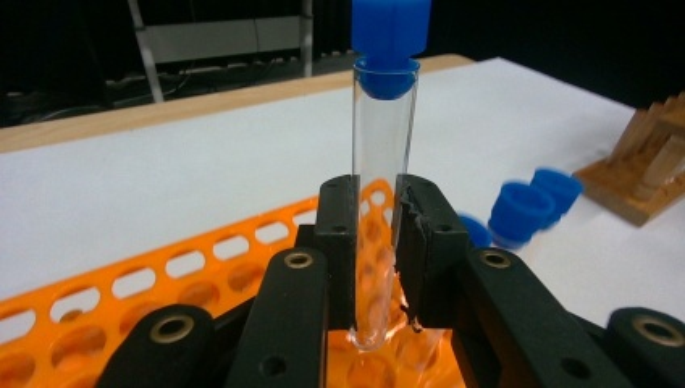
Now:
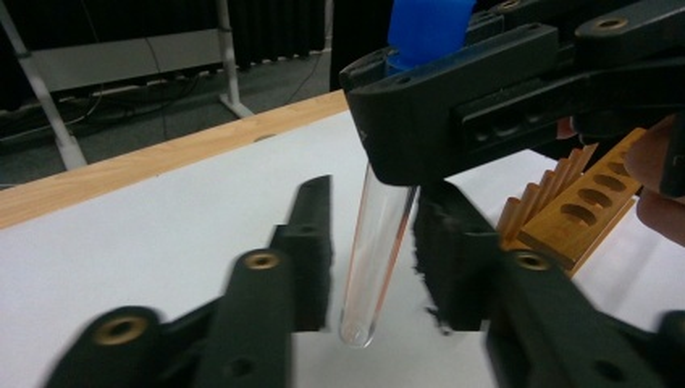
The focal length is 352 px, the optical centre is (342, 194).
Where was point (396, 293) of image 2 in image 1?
hidden
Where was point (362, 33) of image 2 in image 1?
[442, 21]
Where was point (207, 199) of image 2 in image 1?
[349, 113]
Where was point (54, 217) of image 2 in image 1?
[234, 112]
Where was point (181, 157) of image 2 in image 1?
[313, 90]
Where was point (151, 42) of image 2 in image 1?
[241, 24]
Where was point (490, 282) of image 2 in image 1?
on the gripper
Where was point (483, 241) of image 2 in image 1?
on the gripper
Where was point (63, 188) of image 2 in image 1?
[227, 101]
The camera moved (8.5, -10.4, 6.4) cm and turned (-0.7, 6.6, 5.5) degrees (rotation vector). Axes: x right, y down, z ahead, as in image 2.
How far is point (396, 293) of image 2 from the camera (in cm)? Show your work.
Same point in image 1: hidden, so can't triangulate
Depth ≈ 27.7 cm
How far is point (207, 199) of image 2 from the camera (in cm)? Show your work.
Same point in image 1: (349, 113)
Lens distortion: small
With the camera's turn undone = (349, 113) rotated by (0.7, -6.6, -5.5) degrees = (300, 110)
Disparity in x = 300 − 207 = 93 px
Pixels from centre = 300 − 342 = -42 px
Depth = (focal length × move right − pixels from centre × move ahead) / disparity = (352 × 8.5 − (-42) × 6.4) / 93 = (2992 − (-268.8)) / 93 = 3260.8 / 93 = 35.1 cm
